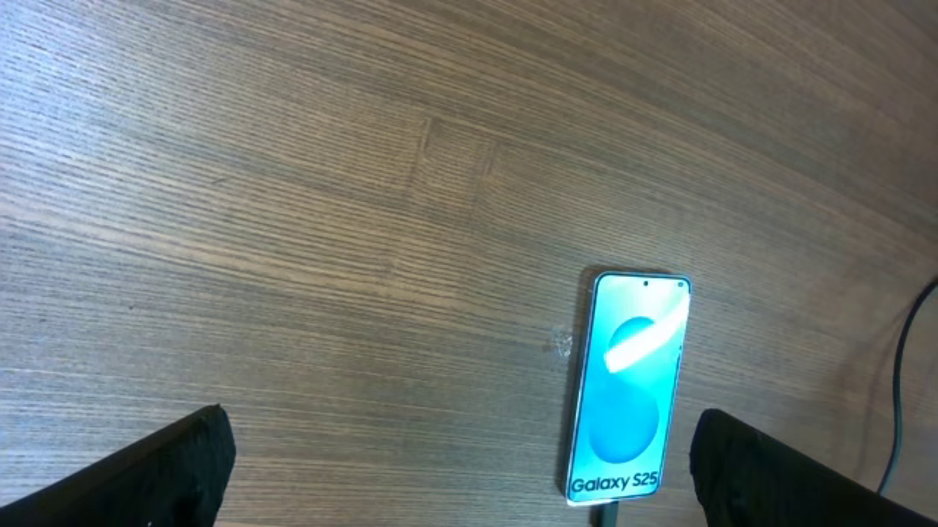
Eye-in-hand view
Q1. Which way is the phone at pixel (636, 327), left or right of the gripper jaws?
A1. right

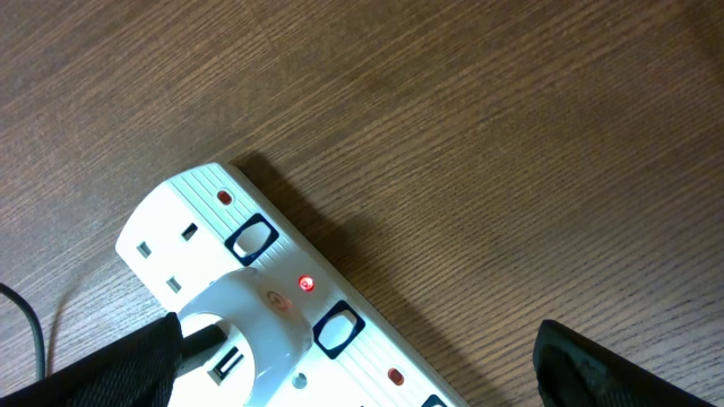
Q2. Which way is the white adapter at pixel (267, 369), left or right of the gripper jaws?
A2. left

